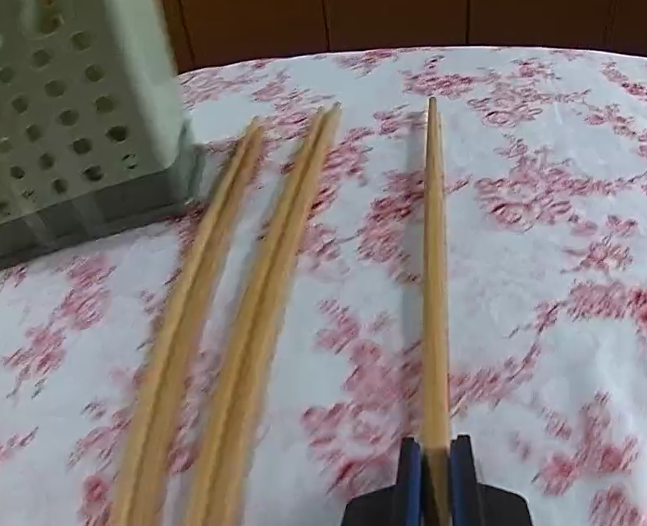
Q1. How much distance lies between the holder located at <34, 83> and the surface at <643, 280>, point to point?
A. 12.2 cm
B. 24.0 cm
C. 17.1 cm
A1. B.

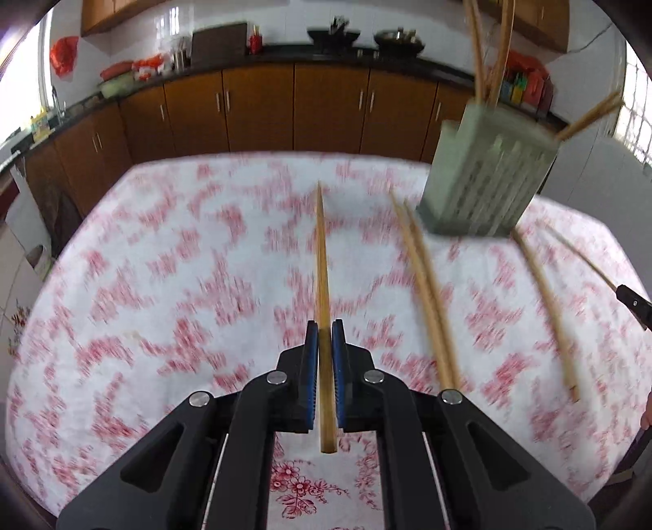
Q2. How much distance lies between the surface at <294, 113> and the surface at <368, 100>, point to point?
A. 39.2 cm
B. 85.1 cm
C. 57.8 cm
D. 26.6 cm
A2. A.

